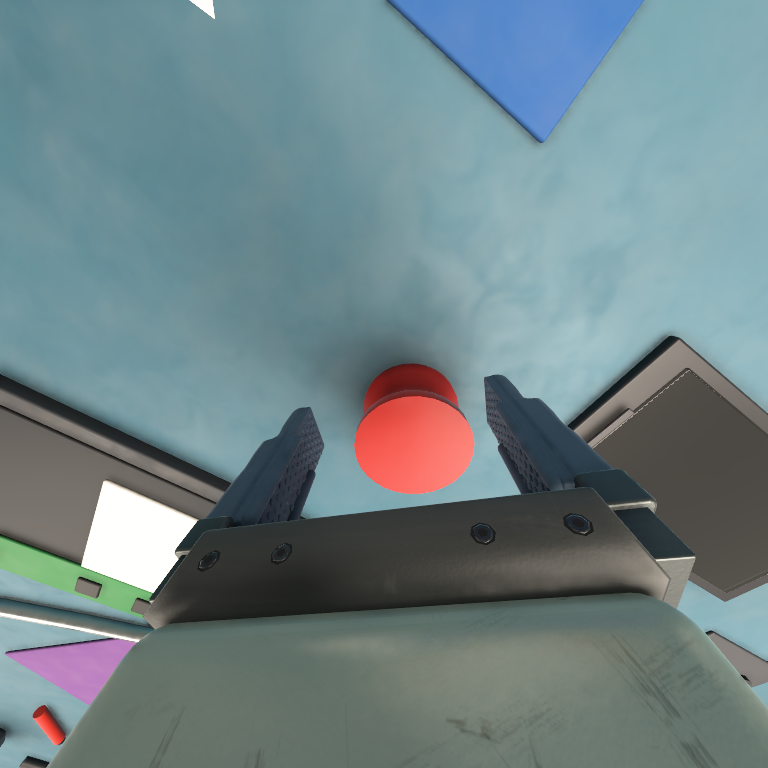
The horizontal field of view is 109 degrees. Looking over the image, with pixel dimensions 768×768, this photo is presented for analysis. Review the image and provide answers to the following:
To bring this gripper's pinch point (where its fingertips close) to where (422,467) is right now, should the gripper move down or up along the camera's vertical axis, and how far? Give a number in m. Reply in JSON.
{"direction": "down", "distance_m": 0.034}

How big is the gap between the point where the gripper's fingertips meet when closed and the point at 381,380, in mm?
41

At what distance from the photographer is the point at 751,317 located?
0.556 feet

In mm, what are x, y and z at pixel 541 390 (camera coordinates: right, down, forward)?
(114, 5, 196)

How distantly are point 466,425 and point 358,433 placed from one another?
0.061 meters

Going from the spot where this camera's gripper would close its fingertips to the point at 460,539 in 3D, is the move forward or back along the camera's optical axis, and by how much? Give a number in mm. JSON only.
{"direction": "back", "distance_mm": 98}

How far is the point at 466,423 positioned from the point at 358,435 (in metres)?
0.061

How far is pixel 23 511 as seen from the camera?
0.255m

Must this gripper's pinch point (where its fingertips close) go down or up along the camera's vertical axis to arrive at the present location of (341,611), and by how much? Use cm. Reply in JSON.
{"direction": "down", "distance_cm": 2.4}

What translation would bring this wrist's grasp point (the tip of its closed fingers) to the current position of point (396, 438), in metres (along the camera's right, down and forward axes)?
(-0.001, 0.015, 0.004)

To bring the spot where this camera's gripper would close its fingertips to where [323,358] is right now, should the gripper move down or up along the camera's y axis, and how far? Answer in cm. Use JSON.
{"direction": "up", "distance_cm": 3.5}

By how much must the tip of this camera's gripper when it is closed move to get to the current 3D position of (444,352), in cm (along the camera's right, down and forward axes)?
(3.4, -3.9, 3.6)

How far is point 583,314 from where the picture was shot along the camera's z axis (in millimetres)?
174

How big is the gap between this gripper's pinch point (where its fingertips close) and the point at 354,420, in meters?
0.070

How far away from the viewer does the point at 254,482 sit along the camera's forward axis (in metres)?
0.100

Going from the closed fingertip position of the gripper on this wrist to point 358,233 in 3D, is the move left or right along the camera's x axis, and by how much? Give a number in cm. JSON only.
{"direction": "left", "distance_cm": 2.3}

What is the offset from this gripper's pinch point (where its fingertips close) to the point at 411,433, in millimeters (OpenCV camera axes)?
(8, 12, 2)

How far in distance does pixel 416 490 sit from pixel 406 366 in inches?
3.21

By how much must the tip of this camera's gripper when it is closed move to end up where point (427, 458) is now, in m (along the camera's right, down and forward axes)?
(0.018, 0.028, 0.009)

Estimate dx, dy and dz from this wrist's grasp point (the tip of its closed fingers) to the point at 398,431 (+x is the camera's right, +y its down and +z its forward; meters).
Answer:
(0.000, 0.010, 0.002)
